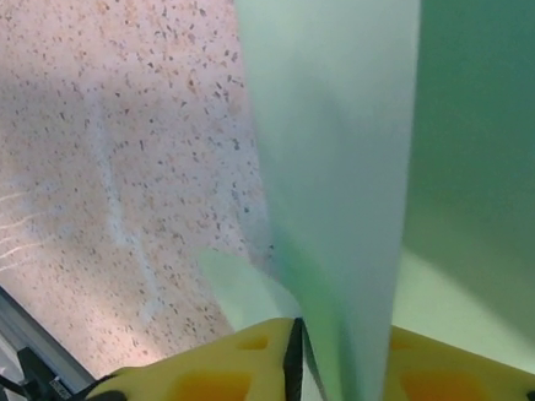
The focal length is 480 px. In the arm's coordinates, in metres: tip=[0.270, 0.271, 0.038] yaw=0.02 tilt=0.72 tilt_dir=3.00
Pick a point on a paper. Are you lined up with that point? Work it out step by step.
Paper: at (338, 109)
Where the gripper would land, going straight down: (391, 286)
Error right in the picture ~ -0.018 m
Error up in the picture ~ 0.038 m
Picture right, in the arm's axes = (cos(yaw), sin(yaw)) = (cos(0.02), sin(0.02)) = (1.000, 0.020)
Picture up, in the arm's axes = (-sin(yaw), cos(yaw)) = (-0.020, 1.000)
Move = error right * picture right + error up * picture up = -0.018 * (1.000, 0.020) + 0.038 * (-0.020, 1.000) = (-0.019, 0.038) m
New position = tip + move = (0.270, 0.271) + (-0.019, 0.038) = (0.251, 0.309) m
Distance to move = sqrt((-0.019)**2 + 0.038**2) = 0.042 m
Lined up (within 0.02 m)? 0.042 >= 0.02, so no
